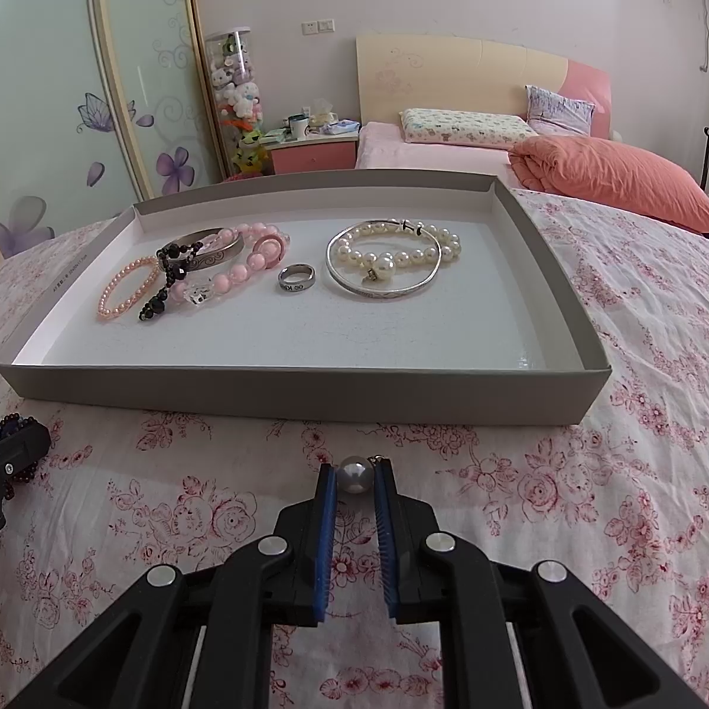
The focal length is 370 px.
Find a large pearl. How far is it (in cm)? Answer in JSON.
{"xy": [354, 473], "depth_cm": 11.8}
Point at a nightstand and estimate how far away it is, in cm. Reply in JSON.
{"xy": [315, 153], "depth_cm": 156.9}
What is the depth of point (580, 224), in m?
0.257
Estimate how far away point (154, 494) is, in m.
0.128
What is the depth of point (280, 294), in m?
0.202
